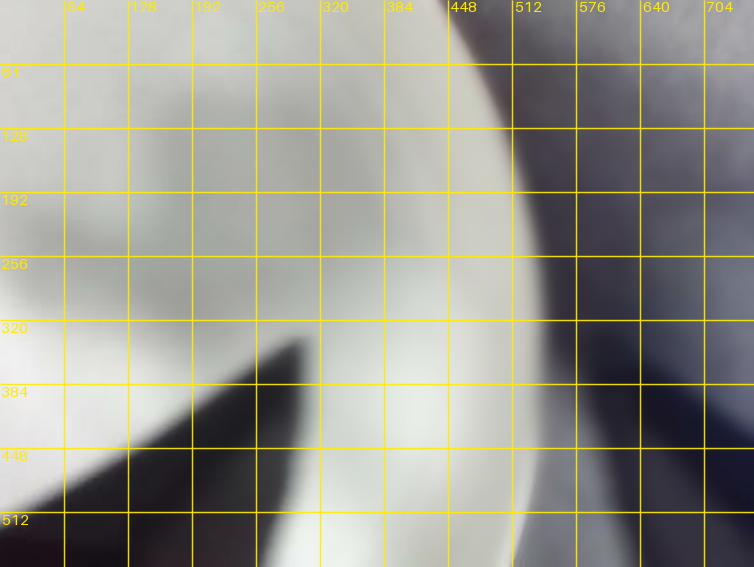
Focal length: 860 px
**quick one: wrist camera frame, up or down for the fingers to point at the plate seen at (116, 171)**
up

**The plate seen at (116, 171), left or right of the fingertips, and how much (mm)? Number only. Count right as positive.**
-61

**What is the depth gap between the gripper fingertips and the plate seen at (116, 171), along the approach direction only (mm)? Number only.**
34

